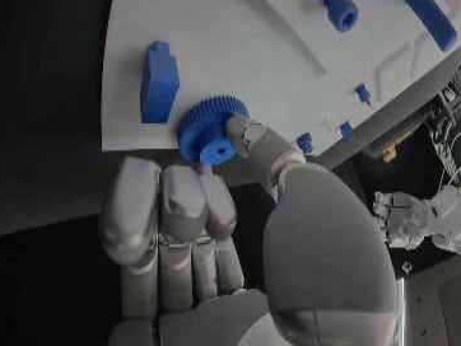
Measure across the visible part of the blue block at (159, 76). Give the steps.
Actual size ≈ 3.1 cm
Edges: (159, 42), (159, 122)
Size in the image = 122 − 42 = 80 px
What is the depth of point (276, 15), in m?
0.07
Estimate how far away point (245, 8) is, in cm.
6.4
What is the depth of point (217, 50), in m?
0.08
